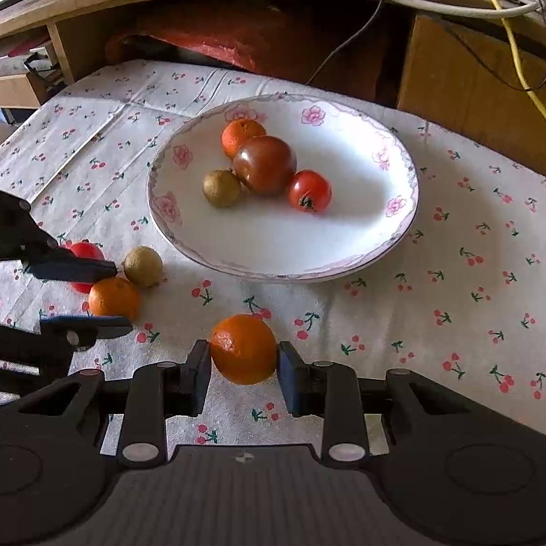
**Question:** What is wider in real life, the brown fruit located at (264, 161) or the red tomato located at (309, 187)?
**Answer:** the brown fruit

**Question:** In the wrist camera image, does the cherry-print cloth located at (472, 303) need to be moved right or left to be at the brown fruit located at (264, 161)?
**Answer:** left

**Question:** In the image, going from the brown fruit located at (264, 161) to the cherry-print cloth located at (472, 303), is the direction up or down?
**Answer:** down

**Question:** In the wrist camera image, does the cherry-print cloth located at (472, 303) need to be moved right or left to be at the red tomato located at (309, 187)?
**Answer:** left

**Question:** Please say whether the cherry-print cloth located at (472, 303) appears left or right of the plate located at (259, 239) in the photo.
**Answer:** right

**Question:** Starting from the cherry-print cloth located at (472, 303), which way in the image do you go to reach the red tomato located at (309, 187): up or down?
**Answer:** up

